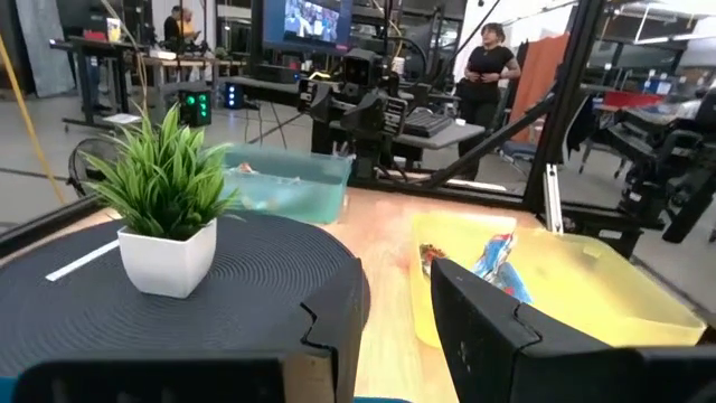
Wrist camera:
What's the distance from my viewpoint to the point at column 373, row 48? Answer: about 24.0 in
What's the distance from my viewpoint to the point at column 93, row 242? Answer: about 17.0 in
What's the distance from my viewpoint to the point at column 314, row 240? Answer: about 20.4 in
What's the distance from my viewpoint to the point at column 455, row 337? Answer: about 3.3 in
